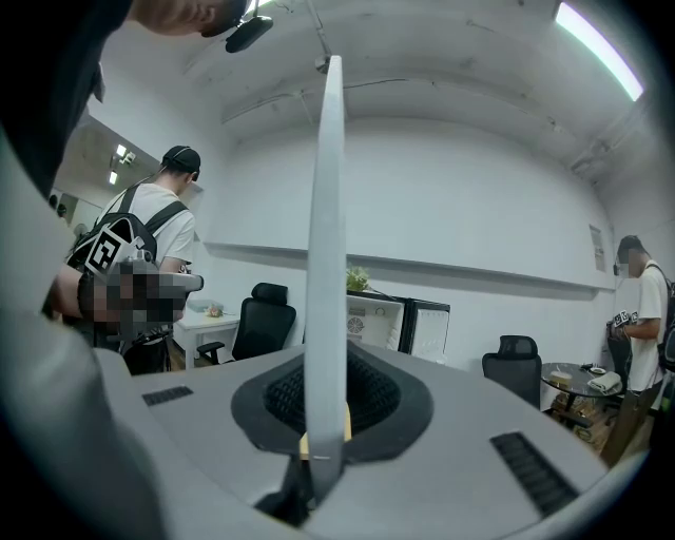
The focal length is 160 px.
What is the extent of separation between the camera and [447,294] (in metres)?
1.013

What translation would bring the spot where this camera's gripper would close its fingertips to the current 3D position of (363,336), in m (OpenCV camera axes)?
(0.133, 0.318, 0.681)

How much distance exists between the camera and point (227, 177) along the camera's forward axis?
1.640 metres

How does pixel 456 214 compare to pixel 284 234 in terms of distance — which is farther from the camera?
pixel 284 234

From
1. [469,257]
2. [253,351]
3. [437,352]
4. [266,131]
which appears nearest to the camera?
[437,352]

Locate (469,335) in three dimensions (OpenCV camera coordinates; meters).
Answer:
(0.957, 0.513, 0.920)

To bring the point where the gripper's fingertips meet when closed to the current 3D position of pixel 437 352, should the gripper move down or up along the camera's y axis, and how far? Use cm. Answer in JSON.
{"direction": "down", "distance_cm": 37.2}

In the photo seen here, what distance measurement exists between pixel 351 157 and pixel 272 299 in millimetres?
1425

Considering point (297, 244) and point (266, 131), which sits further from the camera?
point (266, 131)

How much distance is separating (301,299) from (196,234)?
4.870ft

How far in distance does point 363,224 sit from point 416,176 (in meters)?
0.603

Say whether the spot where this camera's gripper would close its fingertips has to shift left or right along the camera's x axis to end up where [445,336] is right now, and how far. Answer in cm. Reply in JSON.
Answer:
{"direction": "right", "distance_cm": 56.1}

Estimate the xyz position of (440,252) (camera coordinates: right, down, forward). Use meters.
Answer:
(0.696, -0.092, 0.990)

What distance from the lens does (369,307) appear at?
80.4 cm

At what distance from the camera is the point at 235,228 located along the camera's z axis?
1429mm

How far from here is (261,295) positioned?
49.34 inches

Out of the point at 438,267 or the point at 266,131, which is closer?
the point at 438,267

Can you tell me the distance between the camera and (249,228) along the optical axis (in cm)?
138.2

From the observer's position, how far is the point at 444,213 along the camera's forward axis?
3.356ft

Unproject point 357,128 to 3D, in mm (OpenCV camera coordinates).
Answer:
(185, -1431, 1347)

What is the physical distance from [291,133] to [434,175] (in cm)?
163.0

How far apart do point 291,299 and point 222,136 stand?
229.3 cm

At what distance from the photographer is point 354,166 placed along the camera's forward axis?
1264 millimetres

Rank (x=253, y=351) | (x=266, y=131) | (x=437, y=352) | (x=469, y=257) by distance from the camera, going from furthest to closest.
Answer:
(x=266, y=131) > (x=253, y=351) > (x=469, y=257) > (x=437, y=352)

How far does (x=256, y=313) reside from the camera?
1.210 meters

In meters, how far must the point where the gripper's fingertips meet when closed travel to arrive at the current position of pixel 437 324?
0.751

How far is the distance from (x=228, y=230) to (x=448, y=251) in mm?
1994
